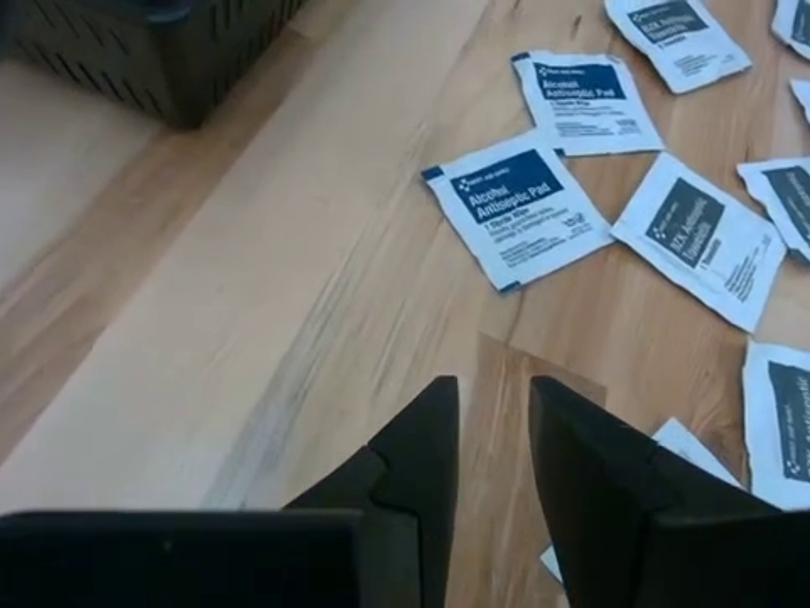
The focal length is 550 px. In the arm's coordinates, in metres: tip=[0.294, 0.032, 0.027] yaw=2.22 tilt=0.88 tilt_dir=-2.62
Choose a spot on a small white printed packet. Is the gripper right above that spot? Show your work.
Small white printed packet: at (581, 92)
Where the gripper would land: (464, 456)
Offset right in the image ≈ 0.047 m
Offset up in the image ≈ 0.143 m
Image right, in the arm's axes = (cos(yaw), sin(yaw)) = (cos(2.22), sin(2.22)) = (-0.605, 0.797)
Image up, in the arm's axes = (-sin(yaw), cos(yaw)) = (-0.797, -0.605)
Move = offset right × image right + offset up × image up = 0.047 × (-0.605, 0.797) + 0.143 × (-0.797, -0.605) = (-0.142, -0.049) m
New position = tip + move = (0.294, 0.032) + (-0.142, -0.049) = (0.152, -0.017) m
Distance to move = √((-0.142)² + (-0.049)²) = 0.150 m
Lined up (within 0.02 m)? 0.150 ≥ 0.02, so no
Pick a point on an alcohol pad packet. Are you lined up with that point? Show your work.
Alcohol pad packet: at (520, 211)
Where the gripper would land: (464, 456)
Offset right in the image ≈ 0.019 m
Offset up in the image ≈ 0.081 m
Image right, in the arm's axes = (cos(yaw), sin(yaw)) = (cos(2.22), sin(2.22)) = (-0.605, 0.797)
Image up, in the arm's axes = (-sin(yaw), cos(yaw)) = (-0.797, -0.605)
Move = offset right × image right + offset up × image up = 0.019 × (-0.605, 0.797) + 0.081 × (-0.797, -0.605) = (-0.076, -0.034) m
New position = tip + move = (0.294, 0.032) + (-0.076, -0.034) = (0.218, -0.002) m
Distance to move = √((-0.076)² + (-0.034)²) = 0.083 m
Lined up (within 0.02 m)? 0.083 ≥ 0.02, so no
